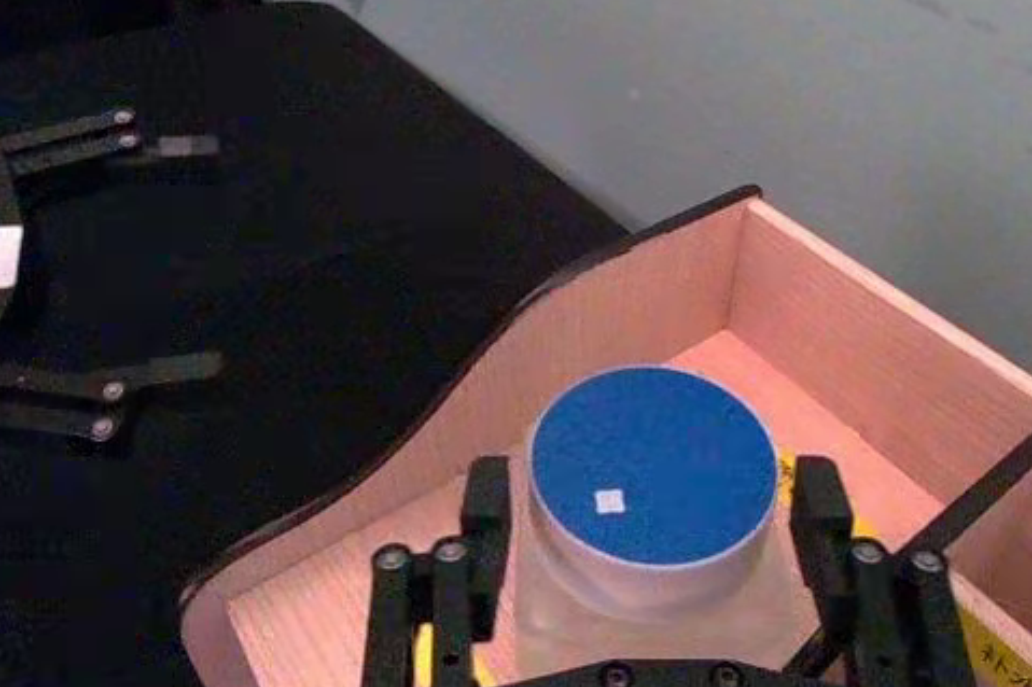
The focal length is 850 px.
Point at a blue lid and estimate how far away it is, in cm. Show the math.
Position in the image: (653, 466)
Edge pixels: (533, 465), (774, 465)
Size in pixels = 774 - 533 = 241 px
Actual size ~ 4.2 cm
Depth = focal length * actual size / size in pixels = 850 * 4.2 / 241 = 14.8 cm
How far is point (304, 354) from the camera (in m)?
0.393
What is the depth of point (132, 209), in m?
0.476
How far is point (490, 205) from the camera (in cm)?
49.6
